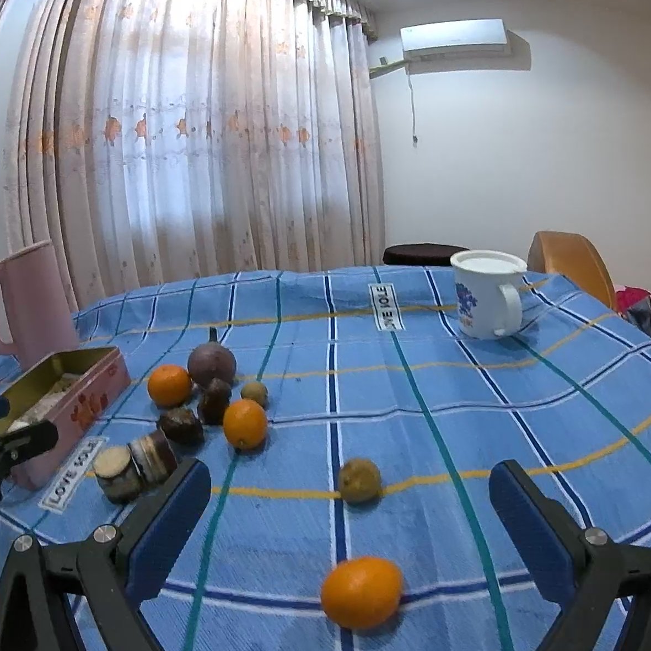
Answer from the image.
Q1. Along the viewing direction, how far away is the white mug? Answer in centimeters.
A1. roughly 36.0 cm

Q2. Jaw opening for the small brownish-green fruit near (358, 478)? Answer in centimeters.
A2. roughly 2.6 cm

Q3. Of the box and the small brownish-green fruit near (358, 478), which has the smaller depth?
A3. the small brownish-green fruit

